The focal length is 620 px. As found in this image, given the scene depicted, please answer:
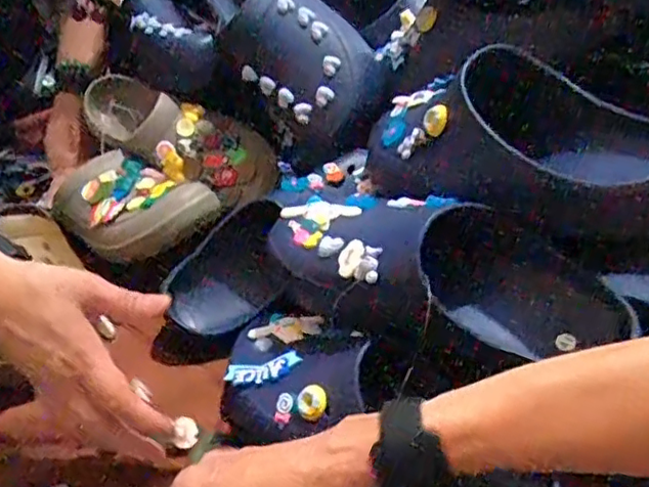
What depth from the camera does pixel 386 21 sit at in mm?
770

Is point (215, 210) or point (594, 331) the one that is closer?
point (594, 331)

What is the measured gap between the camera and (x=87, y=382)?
41.1 centimetres

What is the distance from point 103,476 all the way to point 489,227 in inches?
13.25

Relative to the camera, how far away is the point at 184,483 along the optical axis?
348 mm

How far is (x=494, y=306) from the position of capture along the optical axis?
1.476 feet

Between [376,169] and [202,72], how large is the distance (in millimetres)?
275

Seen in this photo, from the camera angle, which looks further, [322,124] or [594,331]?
[322,124]

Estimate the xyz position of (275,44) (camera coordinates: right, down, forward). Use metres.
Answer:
(-0.051, -0.208, 0.653)

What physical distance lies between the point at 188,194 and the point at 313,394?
27.2cm

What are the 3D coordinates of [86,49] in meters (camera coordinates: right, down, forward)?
(-0.300, -0.245, 0.787)

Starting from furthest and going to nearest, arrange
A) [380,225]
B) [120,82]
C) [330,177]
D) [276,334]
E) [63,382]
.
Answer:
[120,82] → [330,177] → [276,334] → [380,225] → [63,382]

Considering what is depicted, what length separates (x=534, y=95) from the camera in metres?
0.473

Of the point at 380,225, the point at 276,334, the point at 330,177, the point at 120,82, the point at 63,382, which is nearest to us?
the point at 63,382

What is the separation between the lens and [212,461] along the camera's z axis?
14.14 inches

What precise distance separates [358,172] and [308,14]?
0.165m

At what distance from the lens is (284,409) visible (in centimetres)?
45.9

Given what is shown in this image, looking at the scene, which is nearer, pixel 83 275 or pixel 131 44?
pixel 83 275

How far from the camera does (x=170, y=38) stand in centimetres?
73.1

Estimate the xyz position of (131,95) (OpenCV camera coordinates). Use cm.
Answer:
(-24.2, -18.5, 78.1)

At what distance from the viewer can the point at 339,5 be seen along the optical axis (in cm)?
80.5

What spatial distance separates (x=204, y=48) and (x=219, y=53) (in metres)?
0.021

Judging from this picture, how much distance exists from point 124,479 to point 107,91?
0.501 metres
